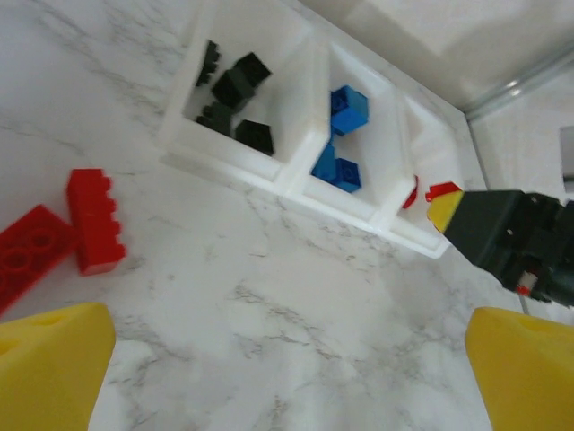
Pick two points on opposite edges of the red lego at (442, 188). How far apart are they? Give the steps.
True size ≈ 2.6 cm
Edge pixels: (425, 195), (455, 184)
Size in pixels = √((455 − 425)² + (195 − 184)²) = 32 px
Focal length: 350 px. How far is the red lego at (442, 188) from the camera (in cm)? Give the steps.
Distance = focal length × true size ÷ size in pixels = 350 × 2.6 ÷ 32 = 28.4 cm
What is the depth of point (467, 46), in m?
0.64
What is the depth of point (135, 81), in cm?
30.6
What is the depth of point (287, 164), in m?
0.31
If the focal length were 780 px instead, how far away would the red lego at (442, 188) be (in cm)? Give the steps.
Distance = focal length × true size ÷ size in pixels = 780 × 2.6 ÷ 32 = 63.4 cm
